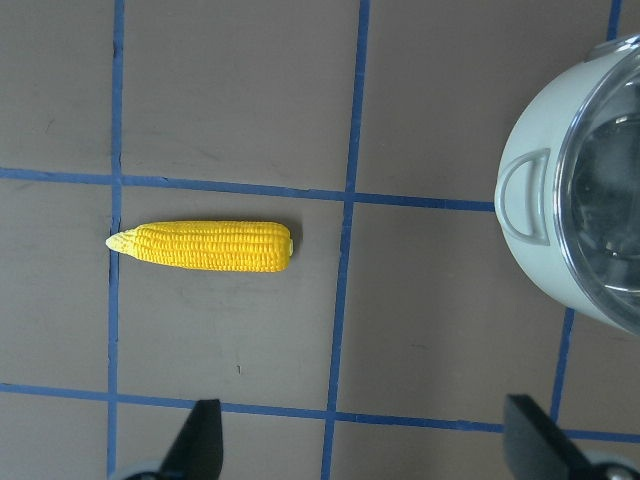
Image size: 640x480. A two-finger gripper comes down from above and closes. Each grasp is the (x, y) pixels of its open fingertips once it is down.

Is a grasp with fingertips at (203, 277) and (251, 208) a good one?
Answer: Yes

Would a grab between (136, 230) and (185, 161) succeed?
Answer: No

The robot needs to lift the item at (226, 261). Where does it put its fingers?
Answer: [[199, 210], [201, 275]]

